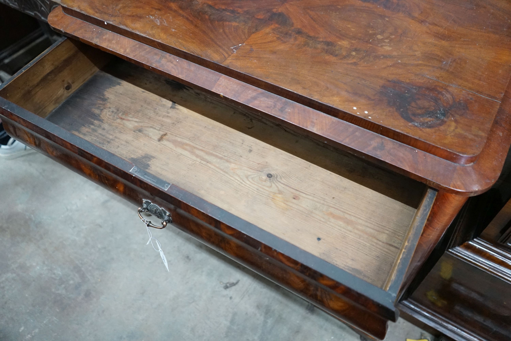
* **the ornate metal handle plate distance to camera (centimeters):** 103.1
